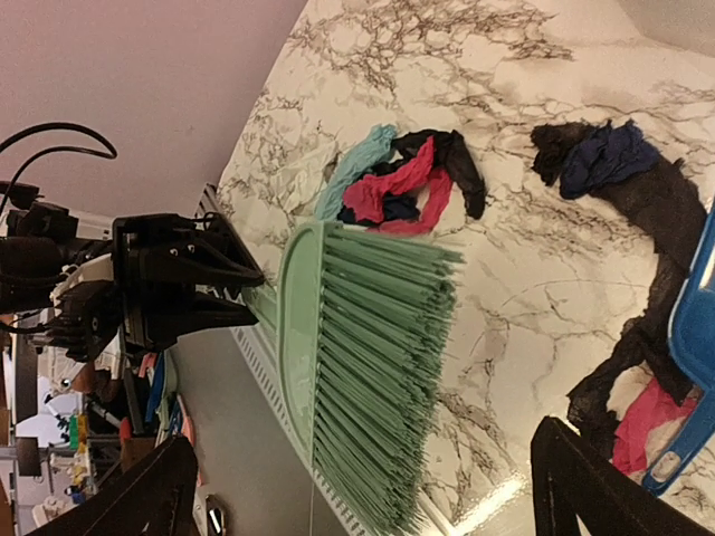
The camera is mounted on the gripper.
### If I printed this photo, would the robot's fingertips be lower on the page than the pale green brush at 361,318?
yes

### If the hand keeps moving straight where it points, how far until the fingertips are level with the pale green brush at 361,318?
around 5.1 centimetres

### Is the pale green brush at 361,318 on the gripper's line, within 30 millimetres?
yes

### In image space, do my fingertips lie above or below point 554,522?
above

